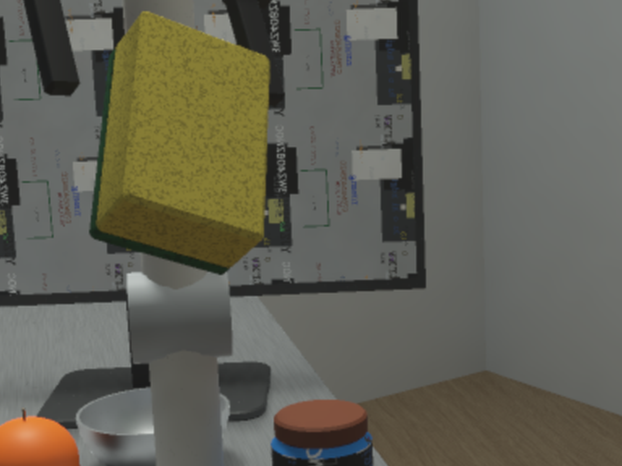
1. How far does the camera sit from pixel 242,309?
5.5 ft
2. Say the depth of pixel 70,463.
3.4 ft
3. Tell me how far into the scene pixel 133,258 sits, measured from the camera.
4.2 ft
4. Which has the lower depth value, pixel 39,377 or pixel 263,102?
Pixel 263,102
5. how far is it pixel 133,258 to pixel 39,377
0.7 ft
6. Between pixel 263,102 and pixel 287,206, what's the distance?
2.5 ft
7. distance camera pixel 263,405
4.1 ft
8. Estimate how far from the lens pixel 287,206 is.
4.2 ft
